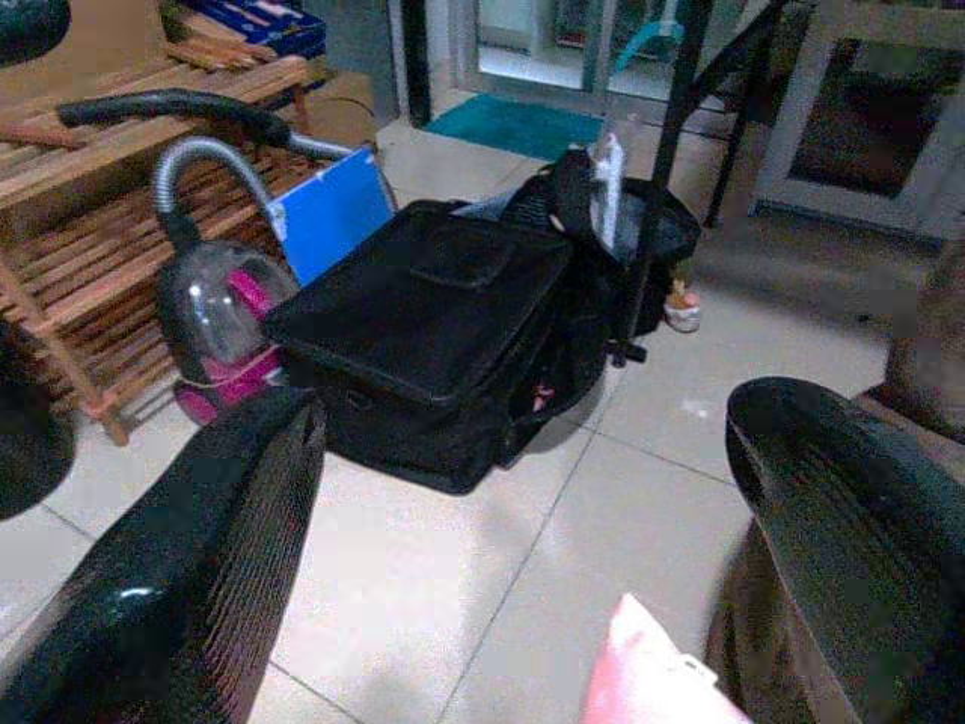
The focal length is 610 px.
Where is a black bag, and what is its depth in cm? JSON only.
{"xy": [441, 346], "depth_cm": 90.5}
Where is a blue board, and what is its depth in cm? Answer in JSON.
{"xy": [333, 210], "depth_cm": 118.1}
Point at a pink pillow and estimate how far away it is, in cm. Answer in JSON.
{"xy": [649, 682], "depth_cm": 48.4}
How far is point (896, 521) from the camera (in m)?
0.064
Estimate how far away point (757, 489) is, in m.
0.095
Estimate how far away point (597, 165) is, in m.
1.149
